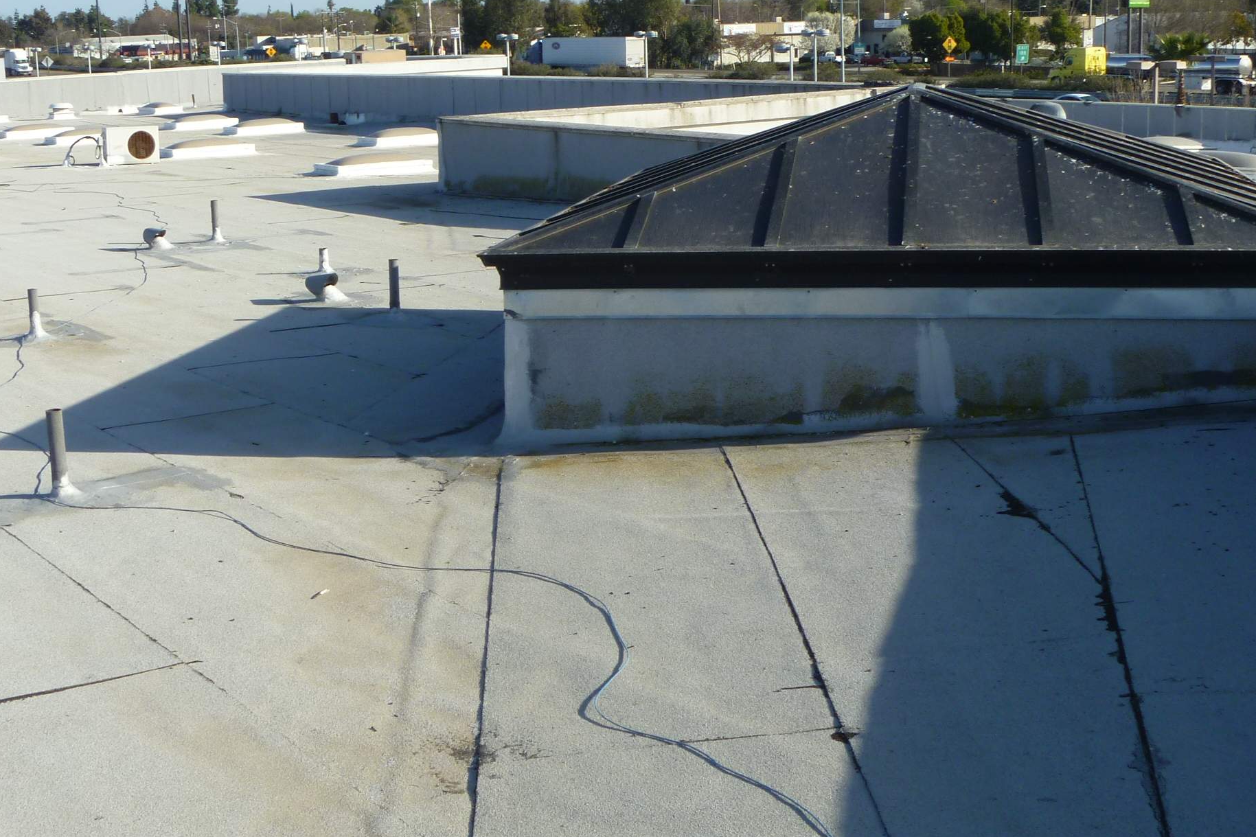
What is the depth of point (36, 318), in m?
10.758
